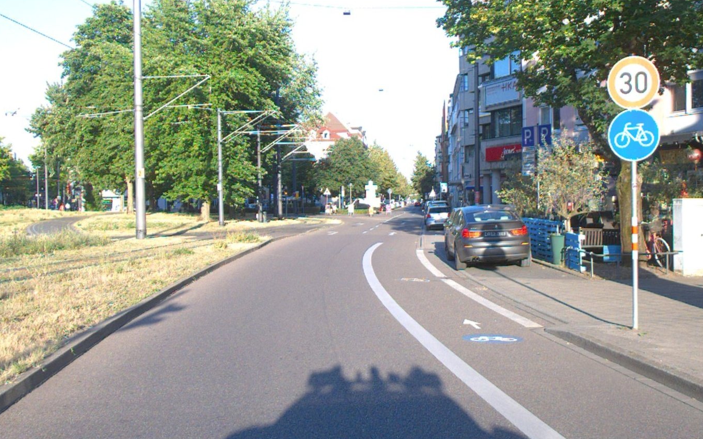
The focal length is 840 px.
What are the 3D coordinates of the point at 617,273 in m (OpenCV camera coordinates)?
(5.74, 1.10, 18.07)

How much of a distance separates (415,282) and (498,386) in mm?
10138

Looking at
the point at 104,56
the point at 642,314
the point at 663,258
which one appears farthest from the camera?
the point at 104,56

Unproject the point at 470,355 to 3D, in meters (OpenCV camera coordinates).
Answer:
(1.25, 1.37, 8.84)

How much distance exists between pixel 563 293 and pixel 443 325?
4.53 metres

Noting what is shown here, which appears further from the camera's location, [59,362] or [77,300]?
[77,300]

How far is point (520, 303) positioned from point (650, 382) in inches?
248

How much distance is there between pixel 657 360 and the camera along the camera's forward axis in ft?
26.3

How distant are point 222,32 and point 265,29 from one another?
10.5 feet

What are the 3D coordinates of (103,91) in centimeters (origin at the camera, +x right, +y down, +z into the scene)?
(-1884, -926, 6382)

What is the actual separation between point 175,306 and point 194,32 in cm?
4642

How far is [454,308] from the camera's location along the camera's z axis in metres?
13.1

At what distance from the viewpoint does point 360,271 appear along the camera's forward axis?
1994 cm

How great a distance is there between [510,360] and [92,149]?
61.1 meters

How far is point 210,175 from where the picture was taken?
56919 millimetres

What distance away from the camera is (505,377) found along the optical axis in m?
7.71

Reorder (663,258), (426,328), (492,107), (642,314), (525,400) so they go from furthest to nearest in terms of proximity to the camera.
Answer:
(492,107), (663,258), (642,314), (426,328), (525,400)

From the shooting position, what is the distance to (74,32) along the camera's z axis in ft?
217

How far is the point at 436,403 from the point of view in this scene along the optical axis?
6708mm

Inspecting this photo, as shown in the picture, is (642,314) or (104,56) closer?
(642,314)

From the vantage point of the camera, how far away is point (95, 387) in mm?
7068

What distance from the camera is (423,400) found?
22.3 feet
